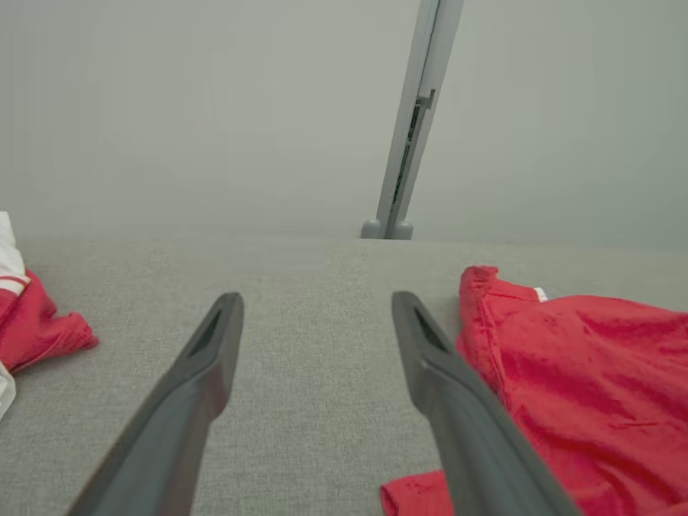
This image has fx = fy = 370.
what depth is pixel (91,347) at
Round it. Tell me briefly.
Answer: From the viewpoint of this photo, pixel (91,347) is 26 cm away.
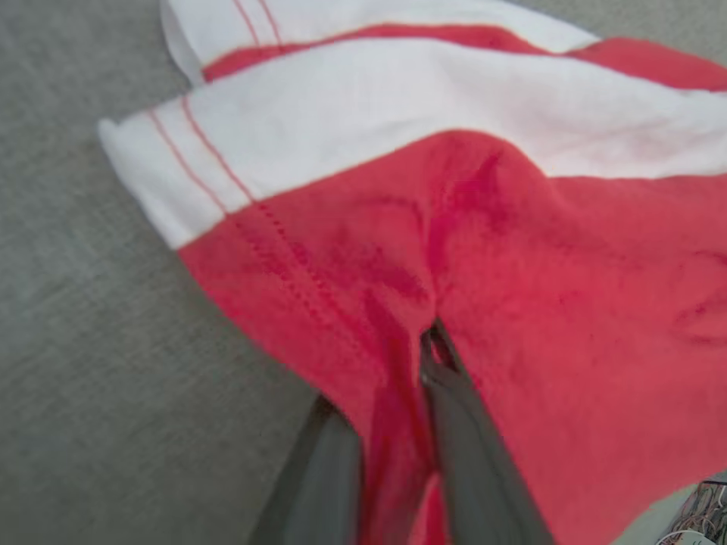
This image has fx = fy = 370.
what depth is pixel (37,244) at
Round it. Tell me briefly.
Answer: From the viewpoint of this photo, pixel (37,244) is 7 cm away.
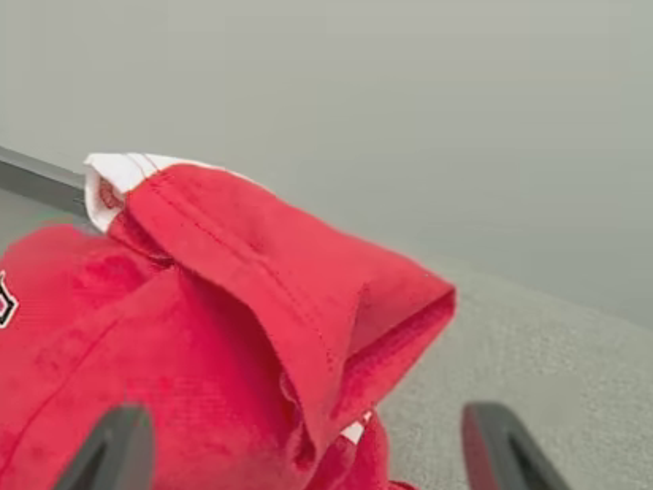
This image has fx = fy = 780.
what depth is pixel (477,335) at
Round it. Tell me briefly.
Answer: From the viewpoint of this photo, pixel (477,335) is 42 cm away.
